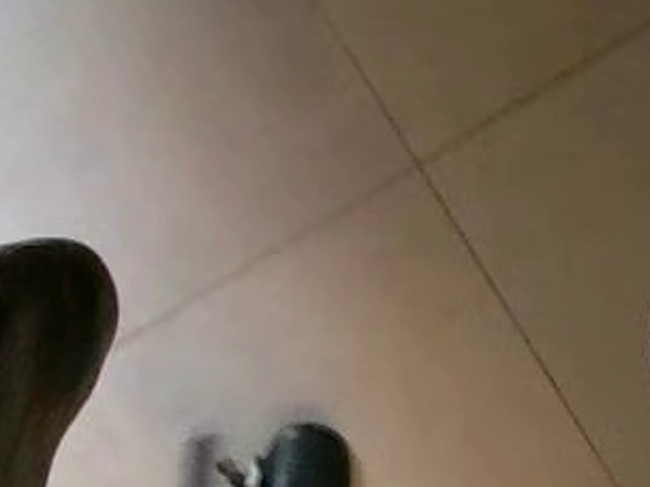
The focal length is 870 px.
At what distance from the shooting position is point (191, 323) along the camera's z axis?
2.174 ft

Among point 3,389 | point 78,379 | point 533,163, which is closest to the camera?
point 3,389

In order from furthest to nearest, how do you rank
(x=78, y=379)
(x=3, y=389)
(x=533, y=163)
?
(x=533, y=163), (x=78, y=379), (x=3, y=389)

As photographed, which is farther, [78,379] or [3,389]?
[78,379]

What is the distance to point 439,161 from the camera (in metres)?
0.65

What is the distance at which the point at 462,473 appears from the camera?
0.65 m

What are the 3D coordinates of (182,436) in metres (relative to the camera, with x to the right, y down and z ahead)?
(-0.108, 0.146, 0.661)

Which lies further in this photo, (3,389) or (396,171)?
(396,171)

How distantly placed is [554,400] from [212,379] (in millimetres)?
255

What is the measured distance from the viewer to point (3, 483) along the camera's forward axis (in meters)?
0.07

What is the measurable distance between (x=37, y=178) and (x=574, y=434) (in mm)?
450

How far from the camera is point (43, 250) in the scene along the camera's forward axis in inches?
3.67

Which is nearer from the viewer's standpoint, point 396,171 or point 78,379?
point 78,379

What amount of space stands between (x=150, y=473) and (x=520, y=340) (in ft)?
0.97

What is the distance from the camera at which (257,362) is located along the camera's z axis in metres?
0.66

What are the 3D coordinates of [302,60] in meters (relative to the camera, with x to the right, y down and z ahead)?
(-0.017, -0.139, 0.655)

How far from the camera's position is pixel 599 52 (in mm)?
646

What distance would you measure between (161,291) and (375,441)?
19.7cm

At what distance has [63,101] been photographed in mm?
667

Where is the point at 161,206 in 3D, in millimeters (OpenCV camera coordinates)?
(-126, -29, 664)

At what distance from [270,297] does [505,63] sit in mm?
250

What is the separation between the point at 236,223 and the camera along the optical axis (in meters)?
0.66

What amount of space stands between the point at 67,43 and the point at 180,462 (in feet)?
1.10
